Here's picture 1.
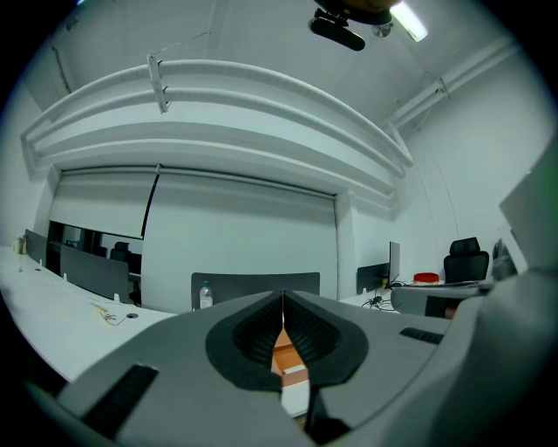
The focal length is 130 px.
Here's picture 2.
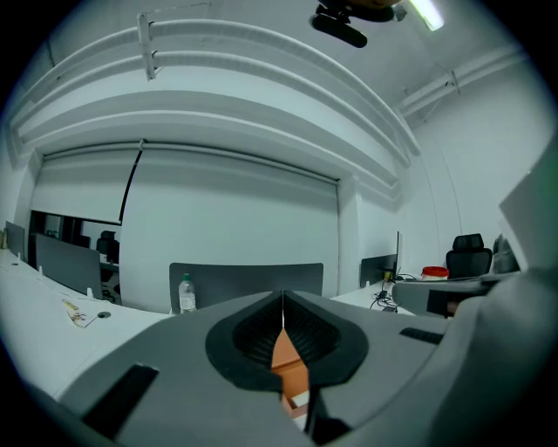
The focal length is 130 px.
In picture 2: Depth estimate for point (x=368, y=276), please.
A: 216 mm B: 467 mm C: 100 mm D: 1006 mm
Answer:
D
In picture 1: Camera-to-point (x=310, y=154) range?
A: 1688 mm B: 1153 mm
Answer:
B
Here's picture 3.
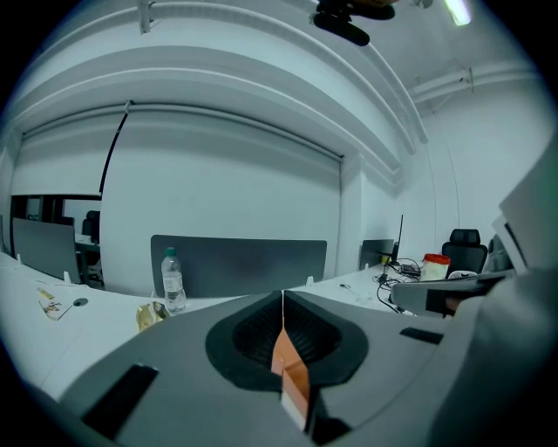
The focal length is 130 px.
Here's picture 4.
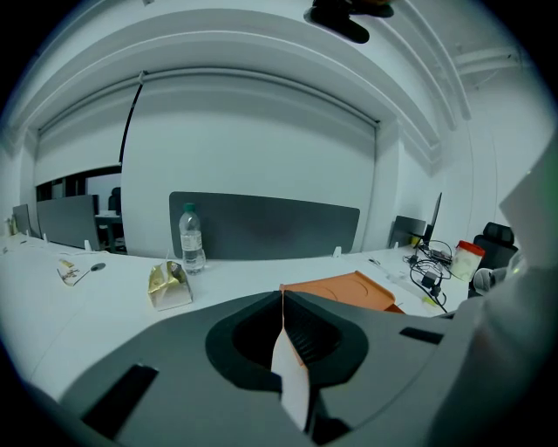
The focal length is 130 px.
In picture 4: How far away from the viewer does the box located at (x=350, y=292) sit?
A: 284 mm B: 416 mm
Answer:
A
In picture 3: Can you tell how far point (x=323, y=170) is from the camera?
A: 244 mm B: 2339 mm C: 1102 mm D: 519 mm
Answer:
C
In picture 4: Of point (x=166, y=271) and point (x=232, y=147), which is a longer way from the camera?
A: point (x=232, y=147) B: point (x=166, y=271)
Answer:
A
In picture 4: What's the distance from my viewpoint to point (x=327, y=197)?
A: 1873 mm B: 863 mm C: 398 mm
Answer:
B
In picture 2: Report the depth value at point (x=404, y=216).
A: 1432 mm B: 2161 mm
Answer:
A
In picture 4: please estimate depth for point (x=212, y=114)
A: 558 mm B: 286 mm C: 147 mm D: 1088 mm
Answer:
A
